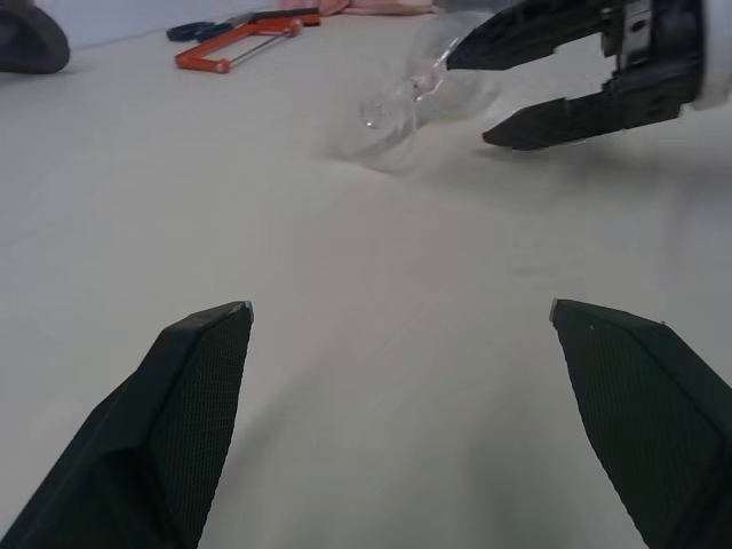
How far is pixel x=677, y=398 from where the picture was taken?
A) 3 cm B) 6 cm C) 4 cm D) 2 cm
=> B
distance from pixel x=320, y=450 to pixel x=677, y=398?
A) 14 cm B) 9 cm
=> B
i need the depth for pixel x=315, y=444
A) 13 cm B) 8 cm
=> A
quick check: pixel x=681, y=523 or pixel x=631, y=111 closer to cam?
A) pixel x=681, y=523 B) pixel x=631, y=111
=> A
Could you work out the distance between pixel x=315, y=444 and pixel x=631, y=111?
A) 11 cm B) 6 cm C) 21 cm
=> C
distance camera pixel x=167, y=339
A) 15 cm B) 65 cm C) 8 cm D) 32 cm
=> C
